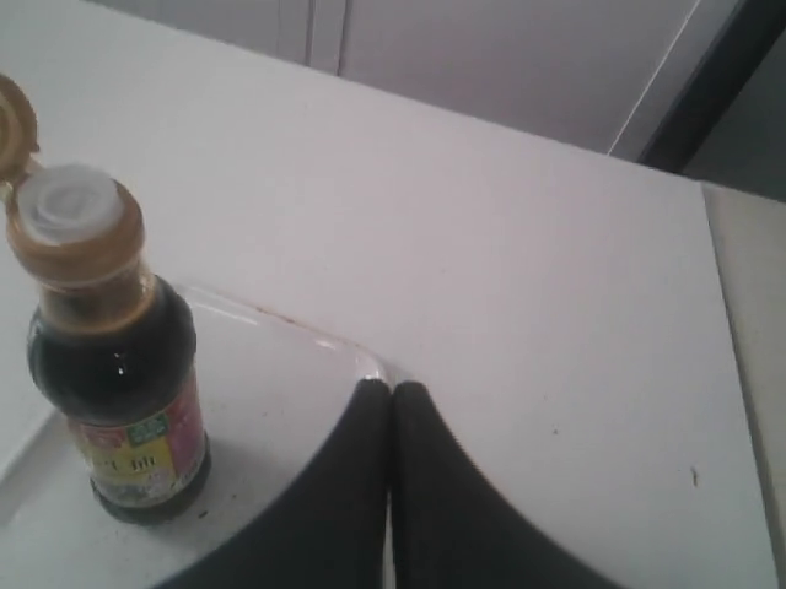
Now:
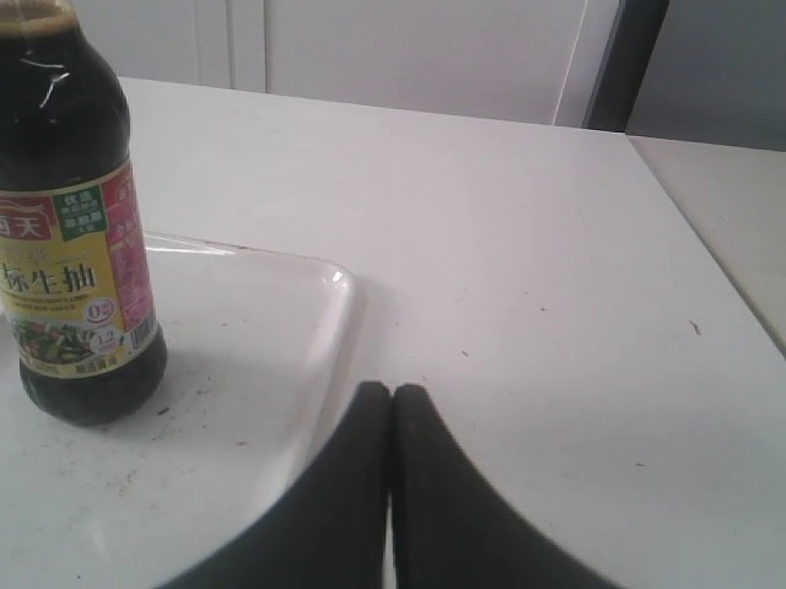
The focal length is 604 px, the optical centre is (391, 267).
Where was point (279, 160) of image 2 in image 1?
[337, 186]
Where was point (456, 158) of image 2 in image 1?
[513, 202]
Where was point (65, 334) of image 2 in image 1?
[128, 488]
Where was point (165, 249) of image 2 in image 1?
[215, 309]
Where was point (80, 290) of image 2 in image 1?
[142, 468]
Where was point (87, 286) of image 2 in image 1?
[149, 466]
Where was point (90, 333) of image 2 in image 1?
[148, 487]
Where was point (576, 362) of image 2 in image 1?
[572, 505]
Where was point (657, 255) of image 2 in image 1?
[684, 372]
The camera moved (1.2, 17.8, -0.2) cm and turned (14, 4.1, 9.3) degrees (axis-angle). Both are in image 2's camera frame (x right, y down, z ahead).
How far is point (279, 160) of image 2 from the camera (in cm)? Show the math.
Match in image 1: (337, 186)
Lens distortion: small
Corrected for the turn = (337, 186) rotated by (-14, -4.1, -9.3) degrees = (293, 347)
Shift in y = 347 − 160 = 187 px
Pixels from centre = 347 − 267 = 80 px
Depth = (focal length × move down − pixels from centre × move ahead) ÷ shift = (604 × 17.8 − 80 × (-0.2)) ÷ 187 = (10751.2 − (-16)) ÷ 187 = 10767.2 ÷ 187 = 57.6 cm
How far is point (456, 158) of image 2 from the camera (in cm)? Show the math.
Match in image 1: (513, 202)
Lens distortion: small
Corrected for the turn = (513, 202) rotated by (-14, -4.1, -9.3) degrees = (469, 334)
Shift in y = 334 − 158 = 176 px
Pixels from centre = 334 − 267 = 67 px
Depth = (focal length × move down − pixels from centre × move ahead) ÷ shift = (604 × 17.8 − 67 × (-0.2)) ÷ 176 = (10751.2 − (-13.4)) ÷ 176 = 10764.6 ÷ 176 = 61.2 cm
